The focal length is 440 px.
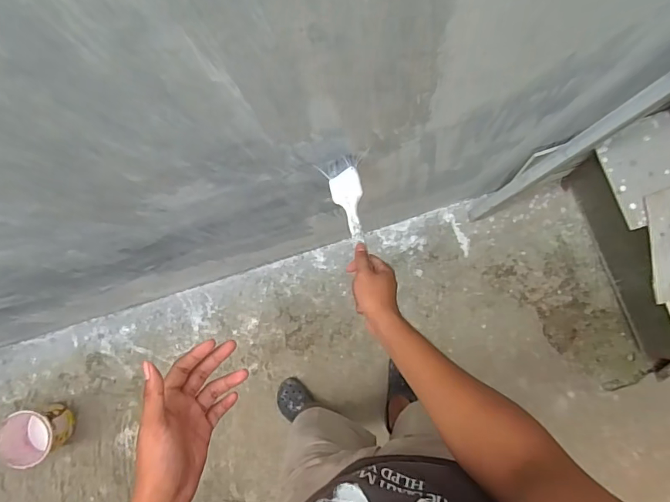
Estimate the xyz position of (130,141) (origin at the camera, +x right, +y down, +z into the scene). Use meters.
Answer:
(-0.254, -0.137, 0.553)

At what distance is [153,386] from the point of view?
1.389 feet

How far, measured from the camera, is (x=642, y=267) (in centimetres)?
122.3

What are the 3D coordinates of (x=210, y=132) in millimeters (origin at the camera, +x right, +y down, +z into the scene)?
(-164, -157, 585)

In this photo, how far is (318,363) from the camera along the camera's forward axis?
56.79 inches

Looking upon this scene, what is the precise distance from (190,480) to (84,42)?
0.417m

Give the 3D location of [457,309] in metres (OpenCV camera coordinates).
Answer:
(0.393, 0.189, 1.421)

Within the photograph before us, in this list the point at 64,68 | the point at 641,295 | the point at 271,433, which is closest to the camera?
the point at 64,68

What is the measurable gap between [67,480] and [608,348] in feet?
5.735

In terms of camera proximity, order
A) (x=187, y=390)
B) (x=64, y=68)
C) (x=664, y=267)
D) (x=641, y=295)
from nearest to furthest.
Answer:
(x=64, y=68) < (x=187, y=390) < (x=664, y=267) < (x=641, y=295)

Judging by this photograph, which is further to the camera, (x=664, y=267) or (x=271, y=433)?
(x=271, y=433)

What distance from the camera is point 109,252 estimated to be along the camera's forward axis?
0.949 meters

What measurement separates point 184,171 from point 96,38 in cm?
29.3

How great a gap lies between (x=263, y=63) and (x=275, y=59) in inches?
0.55

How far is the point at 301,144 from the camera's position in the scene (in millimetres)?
696

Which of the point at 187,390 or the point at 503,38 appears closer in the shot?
the point at 187,390

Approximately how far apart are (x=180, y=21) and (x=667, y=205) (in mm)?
1099

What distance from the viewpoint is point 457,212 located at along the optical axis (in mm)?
1416

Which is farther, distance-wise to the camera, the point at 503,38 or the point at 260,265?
the point at 260,265

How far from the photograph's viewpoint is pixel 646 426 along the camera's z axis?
131.8 centimetres

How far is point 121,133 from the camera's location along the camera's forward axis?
1.744 feet

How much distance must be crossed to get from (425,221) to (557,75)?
2.422 ft

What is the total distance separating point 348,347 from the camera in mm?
1442
